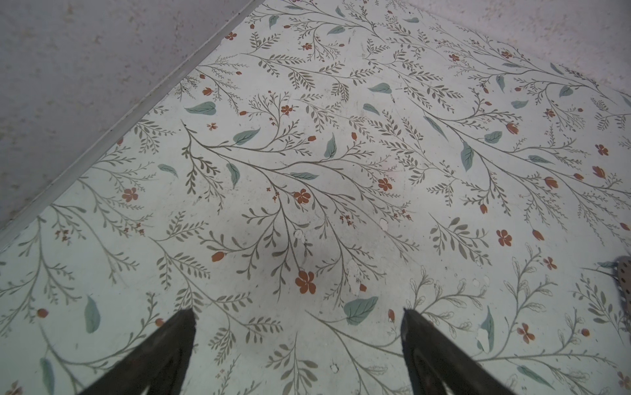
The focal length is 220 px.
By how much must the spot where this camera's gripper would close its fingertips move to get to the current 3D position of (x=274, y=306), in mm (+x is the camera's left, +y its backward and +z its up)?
(18, -88, -35)

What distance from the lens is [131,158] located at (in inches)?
8.74

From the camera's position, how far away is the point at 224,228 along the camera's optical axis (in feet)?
0.67

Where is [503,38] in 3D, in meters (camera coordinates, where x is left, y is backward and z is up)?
(-0.361, -0.383, 0.254)

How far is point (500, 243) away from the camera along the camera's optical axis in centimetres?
22.0

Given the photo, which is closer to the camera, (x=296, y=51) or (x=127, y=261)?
(x=127, y=261)

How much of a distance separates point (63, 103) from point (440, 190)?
0.41m

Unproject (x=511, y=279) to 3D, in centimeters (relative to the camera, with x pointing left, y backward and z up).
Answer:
(-20.3, -20.7, -7.4)

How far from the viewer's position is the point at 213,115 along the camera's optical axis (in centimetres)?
25.1

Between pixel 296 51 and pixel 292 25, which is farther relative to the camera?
pixel 292 25

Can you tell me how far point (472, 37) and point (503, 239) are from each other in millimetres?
316

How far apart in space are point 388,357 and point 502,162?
0.25 metres

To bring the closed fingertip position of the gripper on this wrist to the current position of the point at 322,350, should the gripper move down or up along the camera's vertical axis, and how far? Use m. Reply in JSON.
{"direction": "down", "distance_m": 0.063}

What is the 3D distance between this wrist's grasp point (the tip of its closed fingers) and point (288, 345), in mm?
98

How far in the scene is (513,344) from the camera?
0.19 m

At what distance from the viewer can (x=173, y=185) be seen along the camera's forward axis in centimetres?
21.5

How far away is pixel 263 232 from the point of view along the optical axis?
0.20 meters

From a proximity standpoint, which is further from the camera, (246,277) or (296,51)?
(296,51)

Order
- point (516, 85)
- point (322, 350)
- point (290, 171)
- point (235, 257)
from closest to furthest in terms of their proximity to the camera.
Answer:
point (322, 350) → point (235, 257) → point (290, 171) → point (516, 85)

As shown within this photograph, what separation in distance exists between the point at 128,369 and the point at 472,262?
262 millimetres

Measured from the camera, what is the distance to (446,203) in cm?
23.2

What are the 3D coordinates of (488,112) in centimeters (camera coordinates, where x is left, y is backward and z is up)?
(-25.4, -29.1, 10.3)

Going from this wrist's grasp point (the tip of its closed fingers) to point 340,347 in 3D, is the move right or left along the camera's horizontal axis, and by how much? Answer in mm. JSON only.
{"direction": "right", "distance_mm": 36}

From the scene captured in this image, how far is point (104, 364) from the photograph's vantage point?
0.16 meters

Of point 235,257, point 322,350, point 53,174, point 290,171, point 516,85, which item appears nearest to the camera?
point 322,350

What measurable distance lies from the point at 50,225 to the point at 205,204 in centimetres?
12.9

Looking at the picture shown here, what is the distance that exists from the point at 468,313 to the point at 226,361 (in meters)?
0.20
